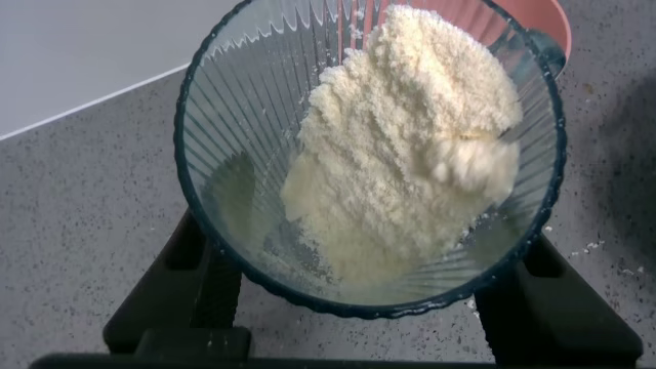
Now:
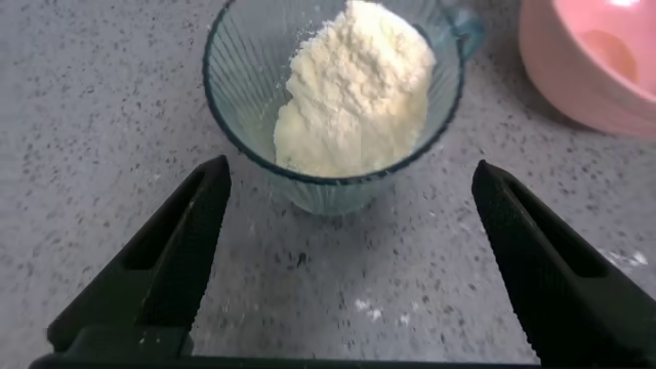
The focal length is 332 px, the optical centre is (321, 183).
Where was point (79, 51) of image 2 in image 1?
[90, 155]
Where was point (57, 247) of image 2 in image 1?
[89, 292]
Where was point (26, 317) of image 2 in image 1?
[73, 345]
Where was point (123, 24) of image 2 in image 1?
[118, 130]
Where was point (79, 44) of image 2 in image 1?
[90, 151]
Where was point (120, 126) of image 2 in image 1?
[123, 200]
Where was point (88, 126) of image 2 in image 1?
[102, 204]
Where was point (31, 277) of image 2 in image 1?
[73, 316]
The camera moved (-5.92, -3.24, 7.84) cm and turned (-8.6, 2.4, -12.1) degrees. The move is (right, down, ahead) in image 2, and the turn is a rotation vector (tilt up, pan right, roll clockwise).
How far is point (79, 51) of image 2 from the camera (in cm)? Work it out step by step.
In image 1: (90, 155)
Lens distortion: small
With the camera's turn undone = (90, 155) rotated by (8.6, -2.4, 12.1) degrees = (77, 49)
Shift in x = 77 − 79 = -2 px, too small to triangulate
Depth by eye ≈ 23.0 cm
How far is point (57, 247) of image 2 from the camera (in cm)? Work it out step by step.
In image 1: (89, 292)
Lens distortion: small
With the camera's turn undone = (89, 292) rotated by (8.6, -2.4, 12.1) degrees = (62, 190)
Shift in y = 190 − 247 = -57 px
Pixels from centre = 190 − 183 = 7 px
Depth = (focal length × move down − pixels from centre × move ahead) ÷ shift = (332 × (-3.24) − 7 × 7.84) ÷ (-57) = (-1075.68 − 54.88) ÷ (-57) = -1130.56 ÷ (-57) = 19.8 cm
